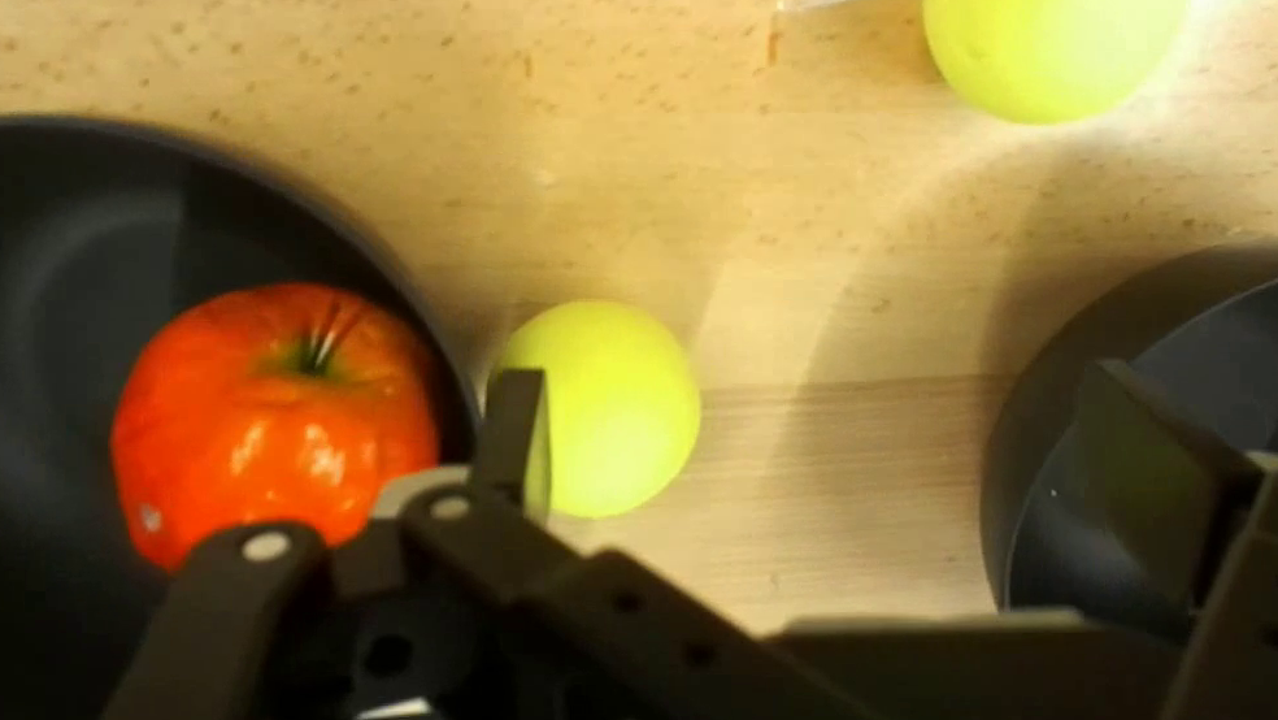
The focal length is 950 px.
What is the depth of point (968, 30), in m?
0.22
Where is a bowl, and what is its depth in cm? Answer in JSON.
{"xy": [48, 228], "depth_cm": 24.8}
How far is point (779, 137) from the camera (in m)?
0.27
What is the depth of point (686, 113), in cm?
26.4
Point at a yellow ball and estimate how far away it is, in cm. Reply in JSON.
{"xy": [625, 407], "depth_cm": 24.3}
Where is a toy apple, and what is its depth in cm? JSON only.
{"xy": [273, 416], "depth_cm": 21.1}
